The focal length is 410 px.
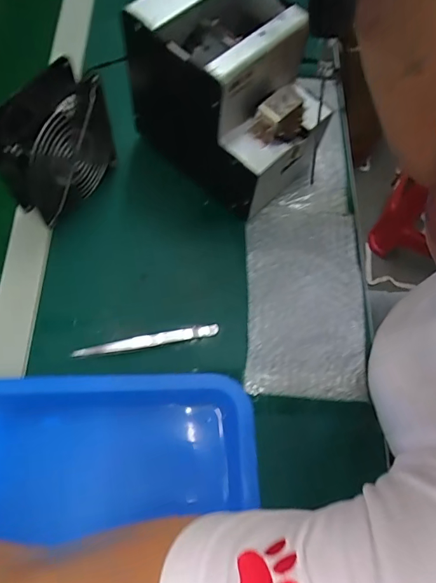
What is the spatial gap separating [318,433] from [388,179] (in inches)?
54.74

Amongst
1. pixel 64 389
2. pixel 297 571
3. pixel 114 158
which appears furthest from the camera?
pixel 114 158

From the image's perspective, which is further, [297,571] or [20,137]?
[20,137]

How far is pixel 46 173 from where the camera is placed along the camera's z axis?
41.0cm

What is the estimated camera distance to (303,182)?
505 millimetres

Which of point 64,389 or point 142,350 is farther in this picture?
point 142,350

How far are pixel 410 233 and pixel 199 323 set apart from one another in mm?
1034

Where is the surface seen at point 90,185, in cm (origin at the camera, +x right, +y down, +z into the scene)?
(-14.2, -11.7, 46.9)

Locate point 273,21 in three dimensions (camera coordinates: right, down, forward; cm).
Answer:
(5.1, -24.5, 40.2)

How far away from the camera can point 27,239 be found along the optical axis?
44.5 centimetres

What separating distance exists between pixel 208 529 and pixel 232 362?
0.23 metres

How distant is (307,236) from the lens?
478 mm

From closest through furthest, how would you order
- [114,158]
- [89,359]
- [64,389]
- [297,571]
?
[297,571], [64,389], [89,359], [114,158]

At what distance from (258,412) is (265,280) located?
14.1 centimetres

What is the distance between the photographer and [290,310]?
43.4 cm

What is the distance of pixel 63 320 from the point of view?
407mm

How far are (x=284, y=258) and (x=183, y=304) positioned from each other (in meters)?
0.12

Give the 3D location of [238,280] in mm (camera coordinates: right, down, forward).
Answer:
(22, -11, 442)

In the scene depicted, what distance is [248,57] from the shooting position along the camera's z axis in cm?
38.5

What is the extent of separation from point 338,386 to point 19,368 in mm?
352

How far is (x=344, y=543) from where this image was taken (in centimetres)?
14.3

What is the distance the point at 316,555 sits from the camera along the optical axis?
0.476 ft

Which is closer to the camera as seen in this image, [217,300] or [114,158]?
[217,300]
